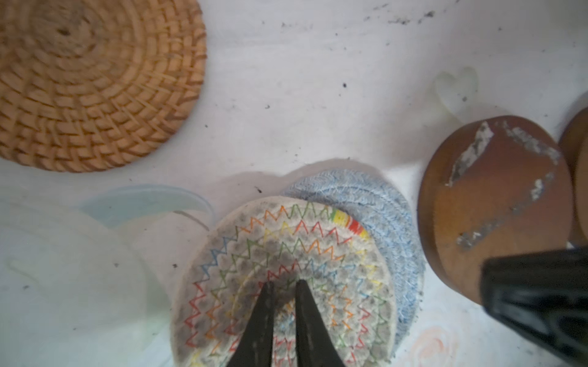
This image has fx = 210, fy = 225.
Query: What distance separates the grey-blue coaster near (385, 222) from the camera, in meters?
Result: About 0.115 meters from the camera.
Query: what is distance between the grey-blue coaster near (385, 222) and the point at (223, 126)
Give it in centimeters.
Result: Estimated: 9.9 centimeters.
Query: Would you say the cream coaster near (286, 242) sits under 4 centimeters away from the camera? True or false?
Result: False.
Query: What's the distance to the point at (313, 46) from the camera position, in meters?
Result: The depth is 0.111 meters.
